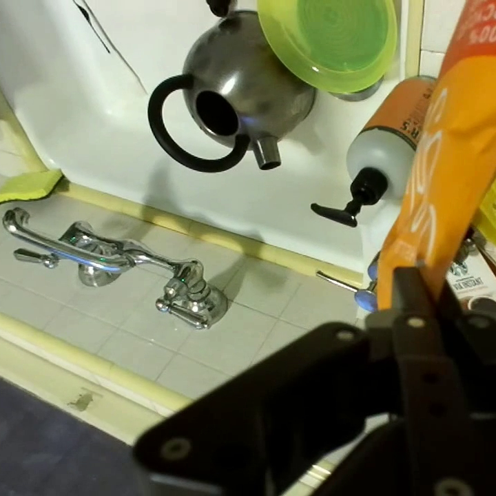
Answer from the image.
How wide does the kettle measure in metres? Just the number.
0.199
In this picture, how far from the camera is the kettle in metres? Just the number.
0.697
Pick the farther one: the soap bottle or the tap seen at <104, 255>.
tap
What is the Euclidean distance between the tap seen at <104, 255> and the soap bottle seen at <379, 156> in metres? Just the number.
0.465
